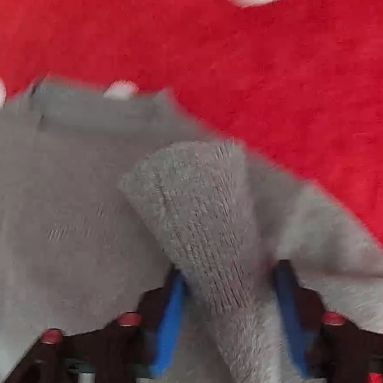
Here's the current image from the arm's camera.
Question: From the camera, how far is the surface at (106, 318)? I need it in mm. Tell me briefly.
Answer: Maybe 142 mm.

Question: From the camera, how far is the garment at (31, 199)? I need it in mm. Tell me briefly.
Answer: Maybe 187 mm.

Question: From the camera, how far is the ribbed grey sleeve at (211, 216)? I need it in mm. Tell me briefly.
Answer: Maybe 123 mm.

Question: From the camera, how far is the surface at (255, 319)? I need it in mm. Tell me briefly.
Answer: Maybe 110 mm.

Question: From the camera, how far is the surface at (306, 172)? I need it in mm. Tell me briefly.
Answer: Maybe 155 mm.

